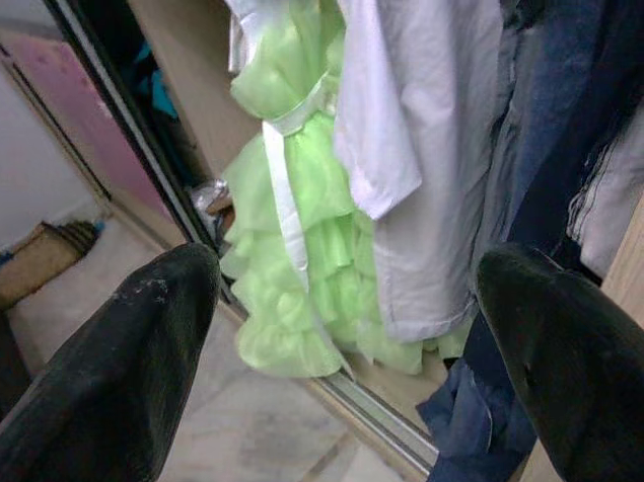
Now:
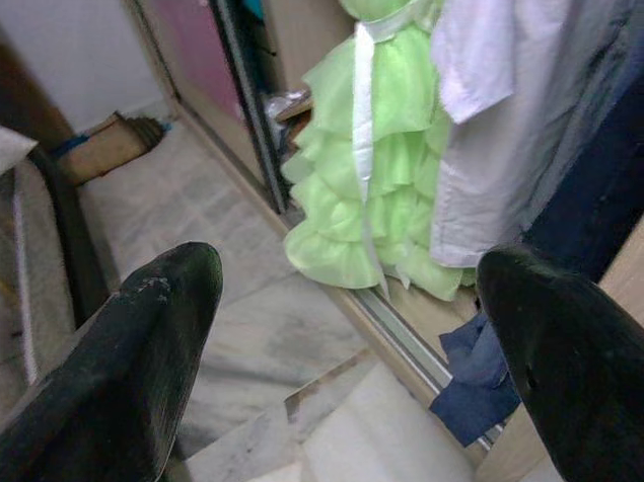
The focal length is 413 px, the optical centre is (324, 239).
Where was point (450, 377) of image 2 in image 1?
[436, 452]
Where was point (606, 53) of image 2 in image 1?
[502, 124]
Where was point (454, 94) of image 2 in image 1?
[365, 193]
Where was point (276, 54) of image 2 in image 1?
[196, 147]
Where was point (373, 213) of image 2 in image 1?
[319, 298]
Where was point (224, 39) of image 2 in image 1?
[136, 147]
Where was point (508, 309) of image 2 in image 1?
on the gripper
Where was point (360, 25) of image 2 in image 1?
[265, 123]
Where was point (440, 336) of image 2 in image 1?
[417, 407]
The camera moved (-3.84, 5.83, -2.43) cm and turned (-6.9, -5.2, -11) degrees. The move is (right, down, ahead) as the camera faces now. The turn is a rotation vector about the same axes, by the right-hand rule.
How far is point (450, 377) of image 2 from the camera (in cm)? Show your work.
In image 1: (436, 452)
Lens distortion: small
Corrected for the turn = (436, 452) rotated by (6.9, 5.2, 11) degrees = (432, 417)
Disparity in y = 417 - 377 = 40 px
Pixels from centre = 417 - 239 = 178 px
Depth = (focal length * move down - pixels from centre * move ahead) / disparity = (413 * 5.83 - 178 * (-2.43)) / 40 = (2407.79 - (-432.54)) / 40 = 2840.33 / 40 = 71.0 cm
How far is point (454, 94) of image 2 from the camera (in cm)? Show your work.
In image 1: (365, 193)
Lens distortion: small
Corrected for the turn = (365, 193) rotated by (6.9, 5.2, 11) degrees = (418, 154)
Disparity in y = 154 - 94 = 60 px
Pixels from centre = 154 - 239 = -85 px
Depth = (focal length * move down - pixels from centre * move ahead) / disparity = (413 * 5.83 - (-85) * (-2.43)) / 60 = (2407.79 - 206.55) / 60 = 2201.24 / 60 = 36.7 cm
